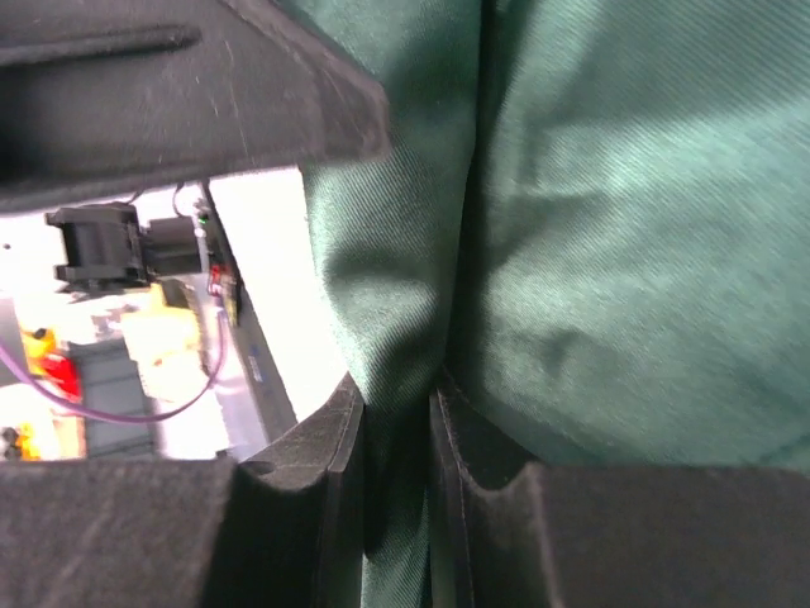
<question>The cloth at x=577, y=233 sideways from the fingers: how far? No need to be exact.</question>
<answer>3 cm to the right.</answer>
